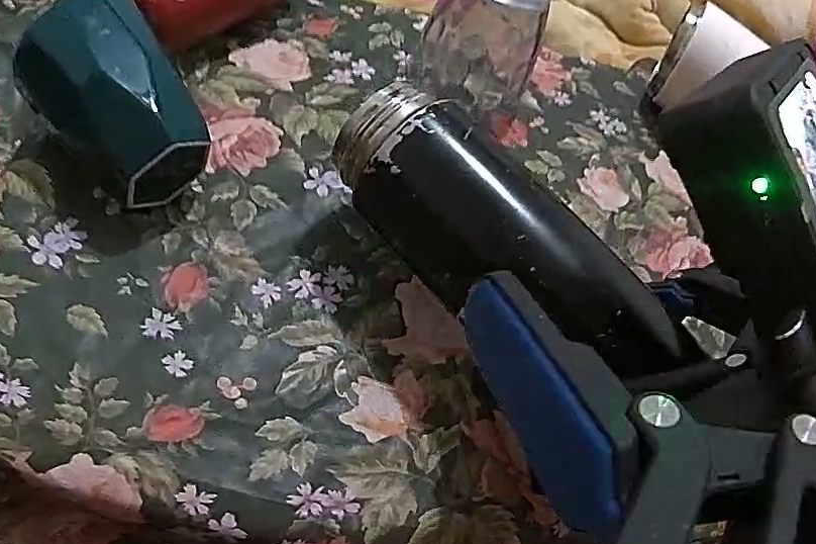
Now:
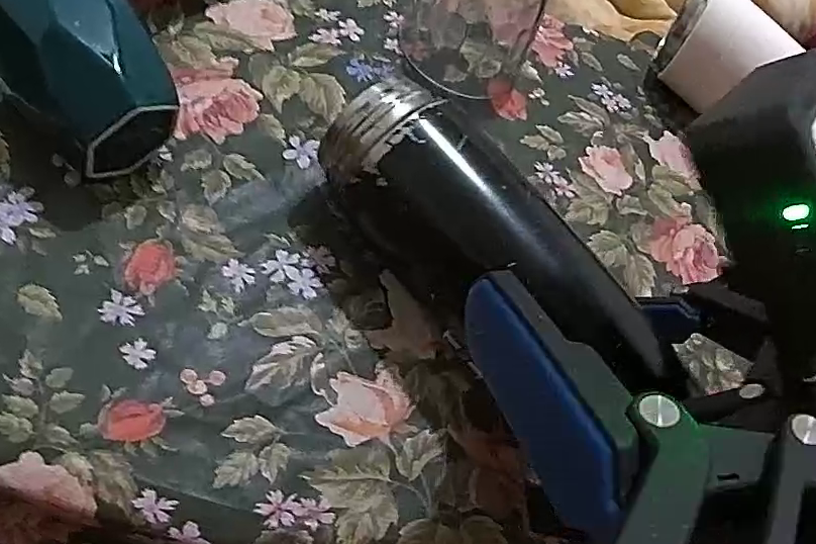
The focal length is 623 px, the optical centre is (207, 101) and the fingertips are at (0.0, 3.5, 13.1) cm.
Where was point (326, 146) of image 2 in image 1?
[338, 155]
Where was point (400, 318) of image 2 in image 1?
[414, 327]
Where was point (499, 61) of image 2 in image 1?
[500, 92]
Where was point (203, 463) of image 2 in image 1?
[238, 460]
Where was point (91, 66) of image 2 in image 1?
[131, 107]
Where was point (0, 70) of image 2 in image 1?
[45, 111]
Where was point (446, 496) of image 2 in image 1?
[461, 487]
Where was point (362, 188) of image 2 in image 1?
[376, 179]
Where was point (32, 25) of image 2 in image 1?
[76, 71]
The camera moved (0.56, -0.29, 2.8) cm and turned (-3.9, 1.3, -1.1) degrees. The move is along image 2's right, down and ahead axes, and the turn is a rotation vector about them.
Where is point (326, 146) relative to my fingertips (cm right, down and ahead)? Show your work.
In image 1: (338, 155)
Lens distortion: too large to triangulate
Depth by eye ≈ 23.3 cm
Right of the camera = (x − centre x) × depth / focal length = (326 − 207) × 23.3 / 623 = 4.5 cm
Down from the camera = (y − centre y) × depth / focal length = (146 − 101) × 23.3 / 623 = 1.7 cm
Offset = (right, down, depth) − fingertips = (4.5, 1.7, 23.3) − (0.0, 3.5, 13.1) = (4.5, -1.8, 10.2) cm
Would the fingertips close on that exact spot? no
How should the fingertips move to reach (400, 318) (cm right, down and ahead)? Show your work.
In image 1: (414, 327)
Lens distortion: too large to triangulate
Depth by eye ≈ 22.5 cm
Right of the camera ≈ 7.6 cm
Down from the camera ≈ 8.5 cm
Offset = (right, down, depth) − fingertips = (7.6, 8.5, 22.5) − (0.0, 3.5, 13.1) = (7.6, 5.0, 9.4) cm
Would the fingertips close on that exact spot? no
